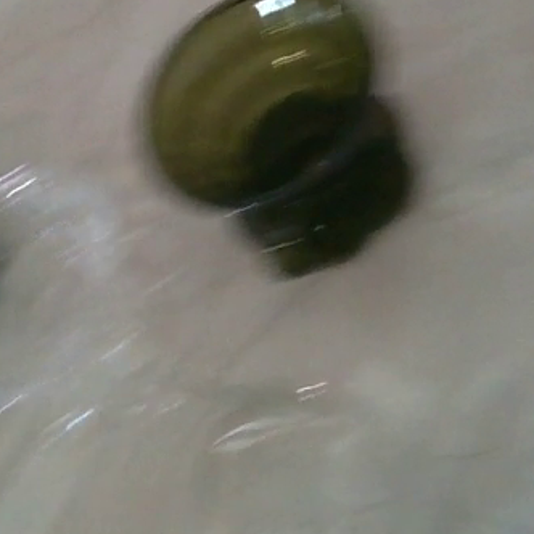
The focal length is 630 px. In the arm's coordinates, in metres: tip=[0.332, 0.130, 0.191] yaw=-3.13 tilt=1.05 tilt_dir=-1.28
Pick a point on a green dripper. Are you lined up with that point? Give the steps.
Green dripper: at (262, 98)
Spot straight below the gripper: (455, 495)
Error right in the image ≈ -0.050 m
Error up in the image ≈ 0.162 m
Image right, in the arm's axes = (cos(yaw), sin(yaw)) = (cos(-3.13), sin(-3.13)) = (-1.000, -0.012)
Image up, in the arm's axes = (-sin(yaw), cos(yaw)) = (0.012, -1.000)
Move = error right × image right + error up × image up = -0.050 × (-1.000, -0.012) + 0.162 × (0.012, -1.000) = (0.052, -0.161) m
Goal = tip + move = (0.332, 0.130) + (0.052, -0.161) = (0.384, -0.031) m
Distance to move = √(0.052² + (-0.161)²) = 0.169 m
Lined up (within 0.02 m)? 0.169 ≥ 0.02, so no
